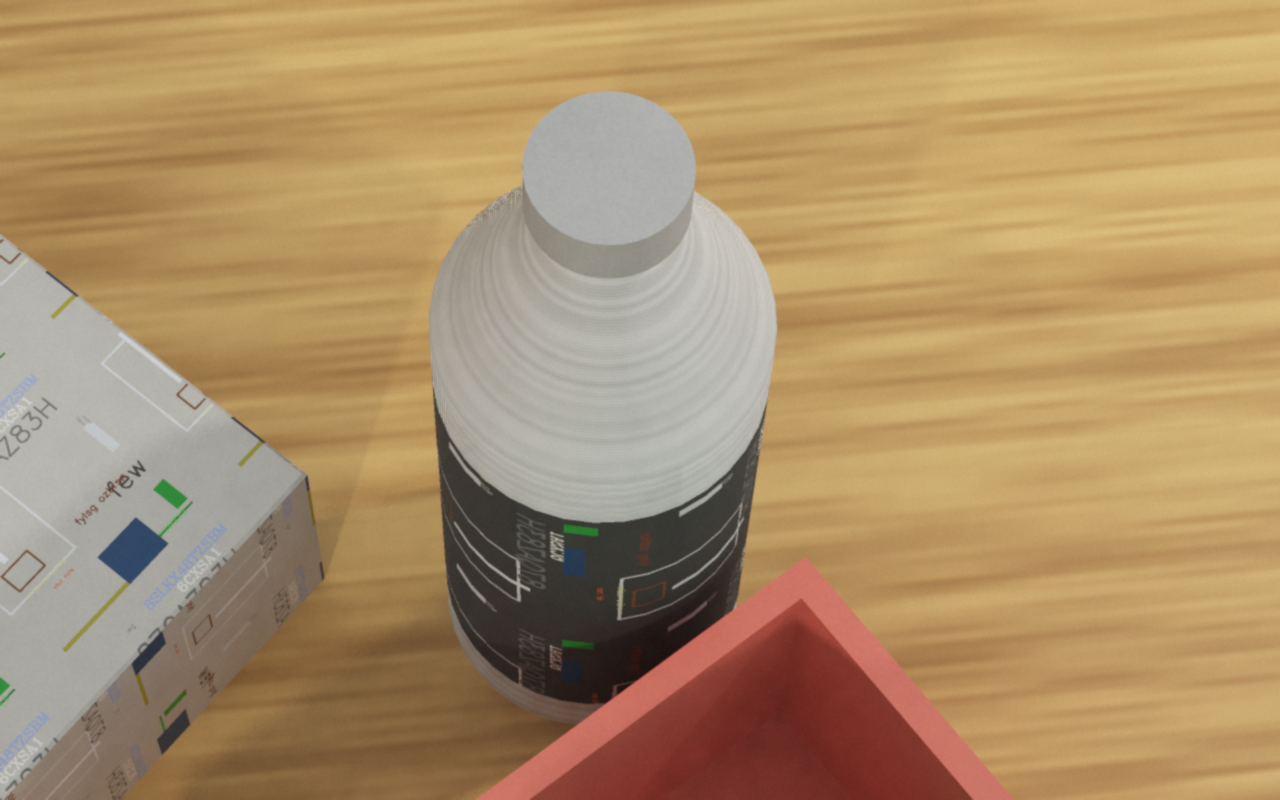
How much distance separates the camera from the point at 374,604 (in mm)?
760

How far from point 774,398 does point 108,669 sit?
0.590ft

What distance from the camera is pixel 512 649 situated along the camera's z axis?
71.8 centimetres

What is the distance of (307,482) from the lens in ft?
2.325

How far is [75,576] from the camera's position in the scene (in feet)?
2.277

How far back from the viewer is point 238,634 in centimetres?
73.4

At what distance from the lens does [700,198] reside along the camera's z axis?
631 millimetres

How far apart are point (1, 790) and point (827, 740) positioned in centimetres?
17.8

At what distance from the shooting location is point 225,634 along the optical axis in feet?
2.385

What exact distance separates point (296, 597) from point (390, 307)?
79 millimetres

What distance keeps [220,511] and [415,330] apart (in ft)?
0.335

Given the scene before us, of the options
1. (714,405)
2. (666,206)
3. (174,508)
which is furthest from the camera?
(174,508)

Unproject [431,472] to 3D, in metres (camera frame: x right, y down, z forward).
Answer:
(-0.048, 0.017, 0.774)

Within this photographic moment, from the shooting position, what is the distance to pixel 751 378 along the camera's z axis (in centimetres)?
62.5

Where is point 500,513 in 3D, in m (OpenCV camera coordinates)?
(-0.027, 0.022, 0.651)

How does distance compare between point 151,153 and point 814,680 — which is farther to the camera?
point 151,153

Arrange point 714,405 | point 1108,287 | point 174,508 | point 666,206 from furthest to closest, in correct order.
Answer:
point 1108,287, point 174,508, point 714,405, point 666,206

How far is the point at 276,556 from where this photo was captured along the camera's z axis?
72.2 cm

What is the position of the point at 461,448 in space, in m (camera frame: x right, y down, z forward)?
(-0.034, 0.009, 0.641)

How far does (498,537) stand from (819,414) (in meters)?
0.140

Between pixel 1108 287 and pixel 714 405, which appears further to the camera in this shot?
pixel 1108 287

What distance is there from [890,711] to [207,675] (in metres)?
0.156
